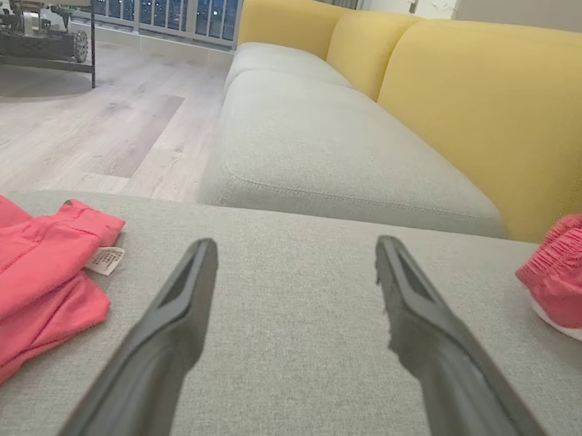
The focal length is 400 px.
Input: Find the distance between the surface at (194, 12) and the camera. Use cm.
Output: Its depth is about 357.2 centimeters.
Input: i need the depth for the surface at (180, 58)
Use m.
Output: Estimated at 3.507 meters.
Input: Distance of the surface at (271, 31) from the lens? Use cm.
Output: I'd say 268.5 centimeters.
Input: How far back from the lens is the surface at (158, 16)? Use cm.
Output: It's about 357.4 centimeters away.
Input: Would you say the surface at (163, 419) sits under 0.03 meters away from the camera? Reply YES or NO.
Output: NO
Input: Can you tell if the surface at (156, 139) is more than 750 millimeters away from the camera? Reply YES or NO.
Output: YES
